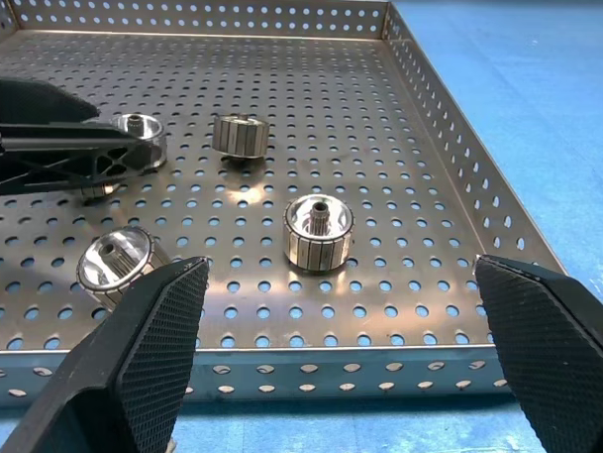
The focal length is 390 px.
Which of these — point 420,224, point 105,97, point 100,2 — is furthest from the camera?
point 100,2

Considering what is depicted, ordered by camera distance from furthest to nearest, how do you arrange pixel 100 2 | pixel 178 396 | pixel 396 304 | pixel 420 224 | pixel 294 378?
1. pixel 100 2
2. pixel 420 224
3. pixel 396 304
4. pixel 294 378
5. pixel 178 396

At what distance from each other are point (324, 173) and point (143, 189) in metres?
0.119

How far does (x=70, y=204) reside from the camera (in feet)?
0.770

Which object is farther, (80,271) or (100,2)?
(100,2)

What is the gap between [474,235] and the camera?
0.234m

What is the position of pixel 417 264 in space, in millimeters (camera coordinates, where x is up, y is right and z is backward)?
(-21, 63, -216)

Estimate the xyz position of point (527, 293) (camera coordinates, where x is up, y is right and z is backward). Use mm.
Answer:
(-14, 47, -82)

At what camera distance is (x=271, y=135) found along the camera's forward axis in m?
0.304

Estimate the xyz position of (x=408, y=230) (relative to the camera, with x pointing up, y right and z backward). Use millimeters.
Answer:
(-2, 64, -234)

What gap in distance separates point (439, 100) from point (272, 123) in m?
0.129

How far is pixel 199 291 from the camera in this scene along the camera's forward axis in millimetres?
97

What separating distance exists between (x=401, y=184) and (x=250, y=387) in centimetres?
16.8

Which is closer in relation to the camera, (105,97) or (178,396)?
(178,396)

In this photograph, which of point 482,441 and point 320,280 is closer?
point 482,441

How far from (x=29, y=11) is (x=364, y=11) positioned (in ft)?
1.186

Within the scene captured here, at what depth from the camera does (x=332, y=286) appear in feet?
0.661

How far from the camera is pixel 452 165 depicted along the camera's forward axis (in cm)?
27.0

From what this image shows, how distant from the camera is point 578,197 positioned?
0.275 metres

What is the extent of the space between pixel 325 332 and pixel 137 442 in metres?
0.127

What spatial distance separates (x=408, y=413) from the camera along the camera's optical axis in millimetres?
163

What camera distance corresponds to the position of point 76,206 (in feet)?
0.766

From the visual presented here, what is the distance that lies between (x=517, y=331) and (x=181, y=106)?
31.5cm
